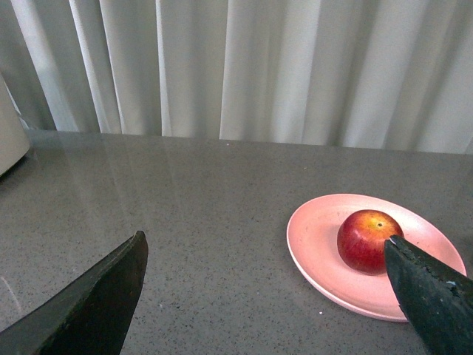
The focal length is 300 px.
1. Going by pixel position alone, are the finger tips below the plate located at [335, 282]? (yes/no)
No.
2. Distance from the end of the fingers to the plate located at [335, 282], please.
Approximately 0.312 metres.
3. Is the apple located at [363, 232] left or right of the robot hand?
Should be right.
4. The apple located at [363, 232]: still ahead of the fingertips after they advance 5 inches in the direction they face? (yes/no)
Yes
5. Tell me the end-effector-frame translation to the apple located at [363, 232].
You'd move 0.147 metres to the right, 0.162 metres down and 0.200 metres forward.
